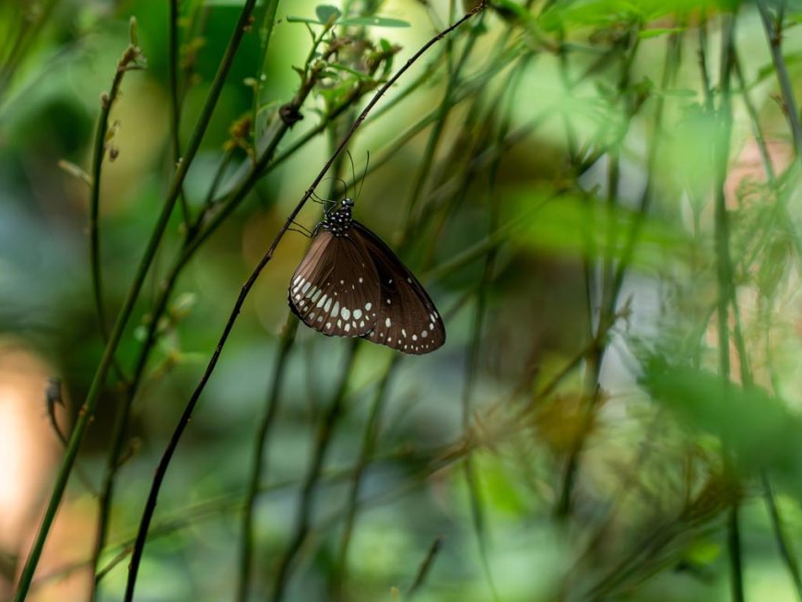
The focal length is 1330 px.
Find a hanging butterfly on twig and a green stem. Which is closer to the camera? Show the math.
Hanging butterfly on twig: pixel (362, 288), depth ≈ 41.5 cm
Green stem: pixel (97, 180), depth ≈ 34.7 cm
Comparison: 34.7 < 41.5
Answer: green stem
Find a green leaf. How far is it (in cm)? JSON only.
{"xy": [596, 230], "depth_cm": 44.3}
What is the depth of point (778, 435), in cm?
27.0
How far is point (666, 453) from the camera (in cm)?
47.1
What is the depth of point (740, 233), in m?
0.46
